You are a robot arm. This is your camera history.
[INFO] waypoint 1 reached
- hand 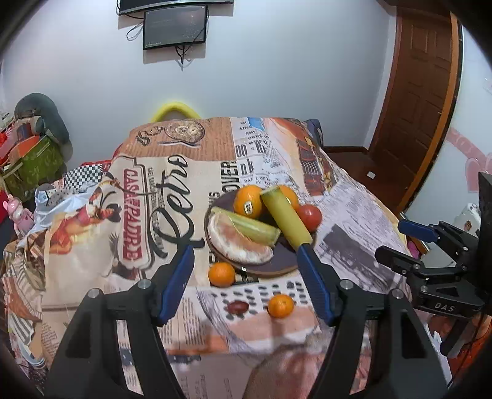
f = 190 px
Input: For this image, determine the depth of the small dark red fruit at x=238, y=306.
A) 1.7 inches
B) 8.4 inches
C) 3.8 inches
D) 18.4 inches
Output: B
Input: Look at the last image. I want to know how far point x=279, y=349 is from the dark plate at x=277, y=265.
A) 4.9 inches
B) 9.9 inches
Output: A
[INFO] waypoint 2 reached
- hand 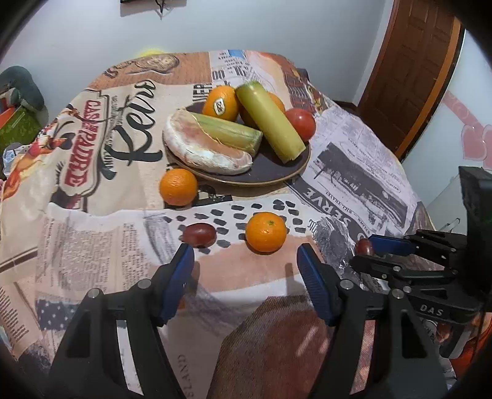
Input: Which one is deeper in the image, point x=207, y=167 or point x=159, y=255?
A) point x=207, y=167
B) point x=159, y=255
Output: A
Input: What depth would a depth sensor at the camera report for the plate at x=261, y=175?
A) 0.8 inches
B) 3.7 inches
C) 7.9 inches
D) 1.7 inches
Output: C
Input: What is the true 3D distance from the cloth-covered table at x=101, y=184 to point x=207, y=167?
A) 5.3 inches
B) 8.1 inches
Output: A
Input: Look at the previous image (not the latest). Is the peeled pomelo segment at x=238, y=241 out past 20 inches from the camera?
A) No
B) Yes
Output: A
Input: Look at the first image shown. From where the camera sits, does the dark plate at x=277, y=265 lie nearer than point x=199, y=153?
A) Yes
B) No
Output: A
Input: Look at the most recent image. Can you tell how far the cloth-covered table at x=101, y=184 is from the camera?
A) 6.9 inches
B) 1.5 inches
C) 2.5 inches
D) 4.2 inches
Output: A
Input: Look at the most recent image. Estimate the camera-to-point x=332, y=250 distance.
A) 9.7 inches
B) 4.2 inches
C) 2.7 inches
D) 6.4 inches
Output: D
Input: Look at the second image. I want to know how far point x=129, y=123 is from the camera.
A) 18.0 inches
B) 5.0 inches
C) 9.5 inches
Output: C
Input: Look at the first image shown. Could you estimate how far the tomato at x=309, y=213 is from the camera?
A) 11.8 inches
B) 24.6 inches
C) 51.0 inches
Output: A
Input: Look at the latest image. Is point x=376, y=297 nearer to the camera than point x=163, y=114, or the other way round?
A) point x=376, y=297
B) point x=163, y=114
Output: A
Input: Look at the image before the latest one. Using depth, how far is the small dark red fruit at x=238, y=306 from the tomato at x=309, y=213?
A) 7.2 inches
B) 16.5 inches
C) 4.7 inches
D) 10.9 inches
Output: A
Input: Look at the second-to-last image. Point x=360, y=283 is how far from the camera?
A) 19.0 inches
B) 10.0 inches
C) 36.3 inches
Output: B
